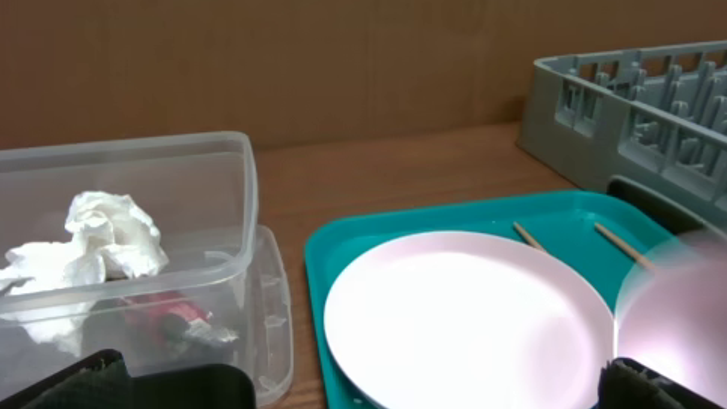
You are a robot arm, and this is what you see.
camera to the tub at (223, 233) distance pls
I need it in meters. 0.417 m
Distance of the plate at (464, 331) from the lens in meters? 0.329 m
Is the spot at (681, 42) farther from the camera than the spot at (18, 196), or is it the other way around? the spot at (681, 42)
From where the camera is, is the spot at (396, 113) the more distant one compared to the spot at (509, 370)? Reply YES or NO. YES
